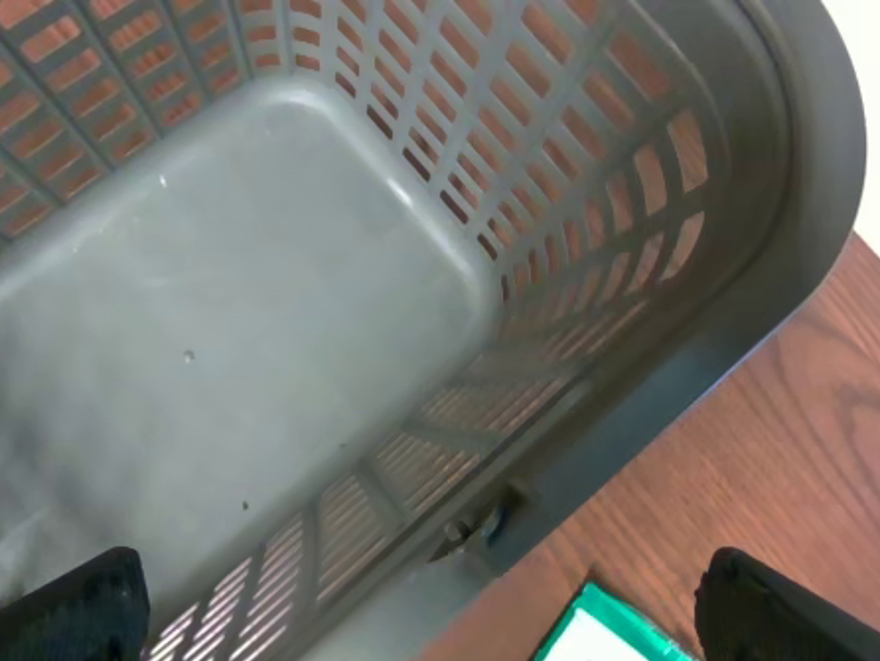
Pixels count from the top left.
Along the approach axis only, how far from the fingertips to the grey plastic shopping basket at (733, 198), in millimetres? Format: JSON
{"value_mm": 148}
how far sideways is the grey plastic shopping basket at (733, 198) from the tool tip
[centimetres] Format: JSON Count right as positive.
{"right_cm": 11}
